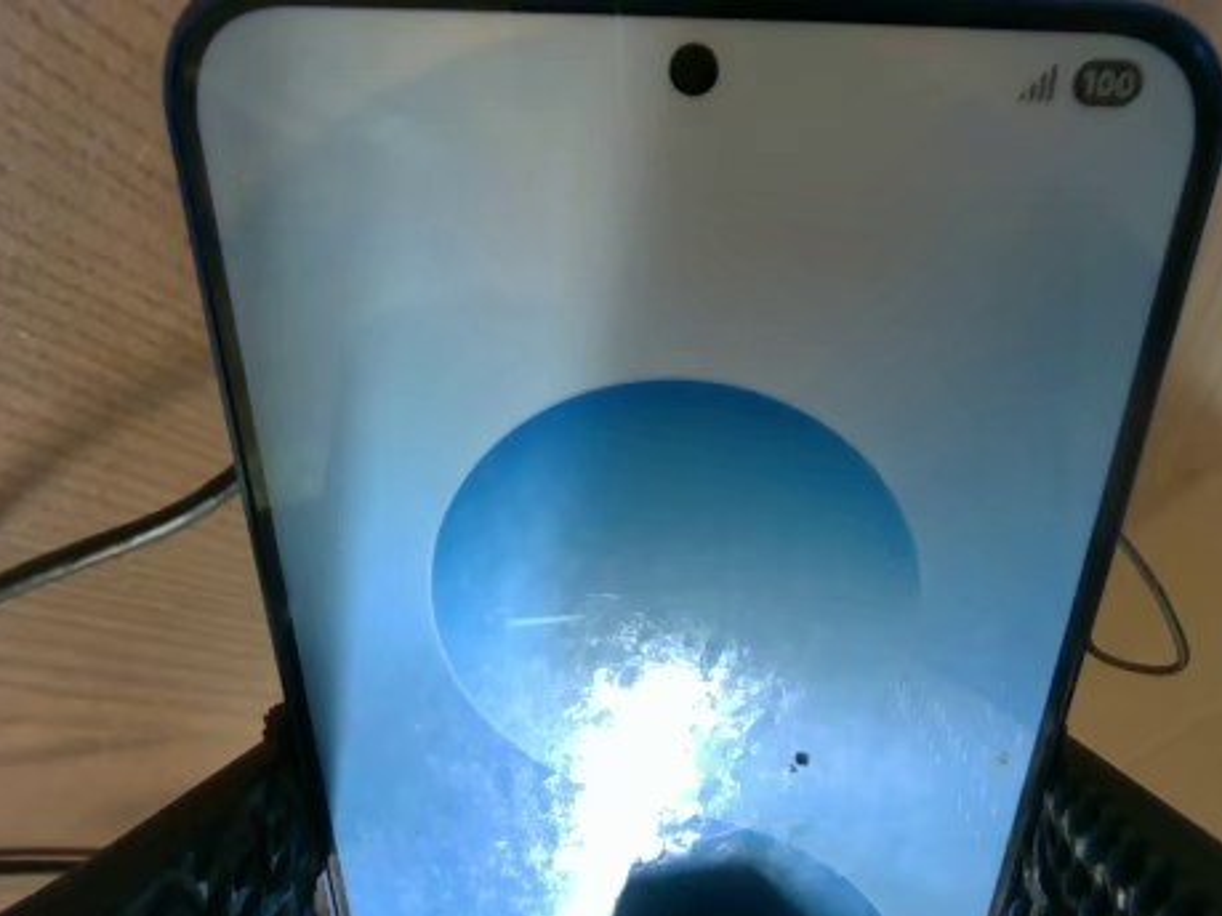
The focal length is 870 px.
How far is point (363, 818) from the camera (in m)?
0.091
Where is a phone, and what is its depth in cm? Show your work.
Position in the image: (690, 278)
Edge pixels: (246, 479), (1130, 479)
Span in pixels = 1130 − 246 = 884 px
Actual span ≈ 7.6 cm
Depth = focal length × actual span ÷ span in pixels = 870 × 7.6 ÷ 884 = 7.5 cm
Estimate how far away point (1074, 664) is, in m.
0.082
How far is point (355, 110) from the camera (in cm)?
6.3
